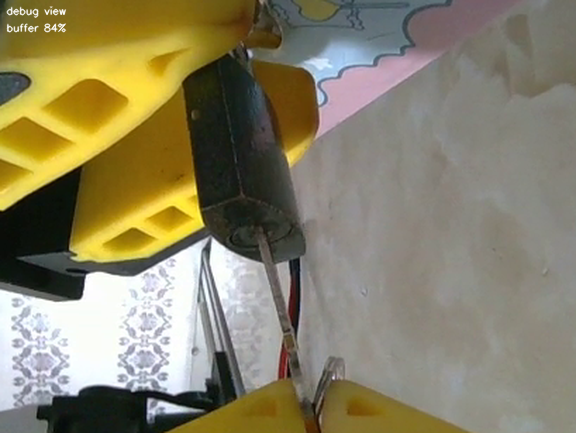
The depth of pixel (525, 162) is 134 millimeters.
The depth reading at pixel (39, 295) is 150 millimeters.
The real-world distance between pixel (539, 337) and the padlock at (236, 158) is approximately 86 millimeters.
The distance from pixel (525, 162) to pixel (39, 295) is 131 millimeters.
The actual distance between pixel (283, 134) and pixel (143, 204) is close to 34 millimeters.
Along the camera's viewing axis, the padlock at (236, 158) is 87 millimeters out.
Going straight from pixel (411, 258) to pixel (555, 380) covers 73 millimeters.
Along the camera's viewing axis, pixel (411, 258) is 189 millimeters out.
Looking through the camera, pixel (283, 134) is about 115 millimeters away.
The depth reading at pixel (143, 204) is 120 millimeters.
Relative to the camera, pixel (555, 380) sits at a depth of 122 millimeters.
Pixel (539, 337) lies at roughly 127 millimeters from the camera.
